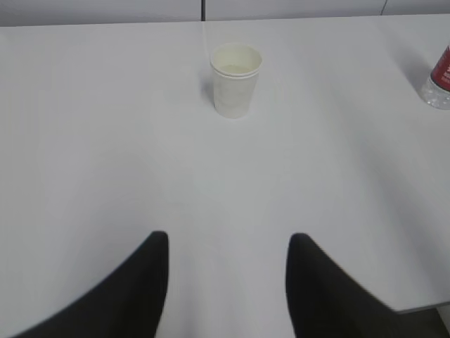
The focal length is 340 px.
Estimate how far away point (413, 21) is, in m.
0.713
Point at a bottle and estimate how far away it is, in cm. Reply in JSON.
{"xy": [434, 91], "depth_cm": 53.1}
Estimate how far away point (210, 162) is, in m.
0.438
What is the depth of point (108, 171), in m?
0.420
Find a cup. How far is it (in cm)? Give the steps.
Position in the image: (235, 61)
Opposite edges: (222, 115), (240, 44)
Size in the image = sqrt((240 - 222)^2 + (115 - 44)^2) = 73 px
Real size ≈ 10.0 cm
Depth = focal length * real size / size in the image = 340 * 10.0 / 73 = 46.6 cm
